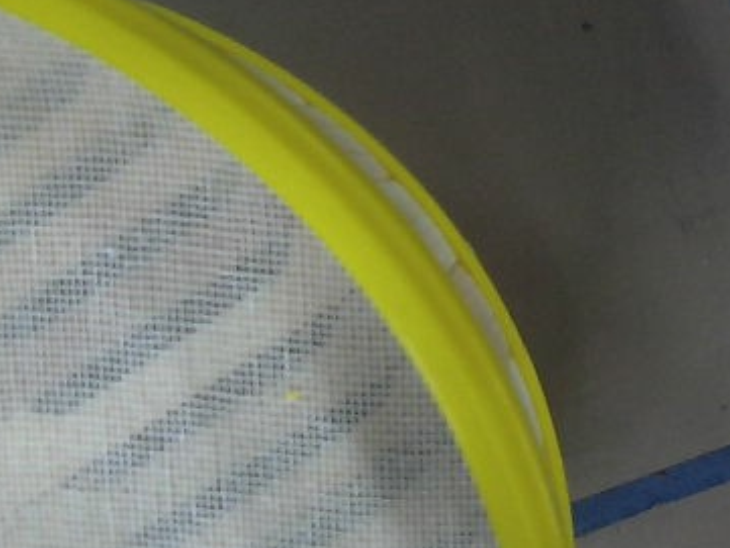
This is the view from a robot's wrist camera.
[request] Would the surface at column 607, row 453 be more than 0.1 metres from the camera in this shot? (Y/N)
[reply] Y
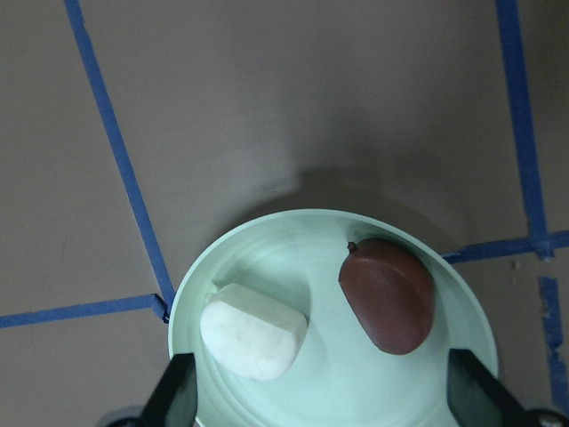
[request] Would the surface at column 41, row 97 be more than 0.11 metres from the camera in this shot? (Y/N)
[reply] Y
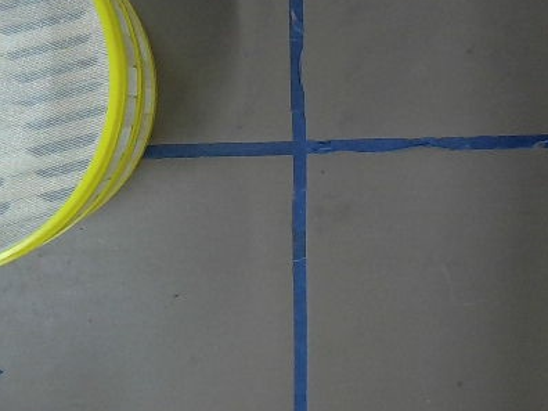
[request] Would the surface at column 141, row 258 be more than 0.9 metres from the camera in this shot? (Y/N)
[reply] N
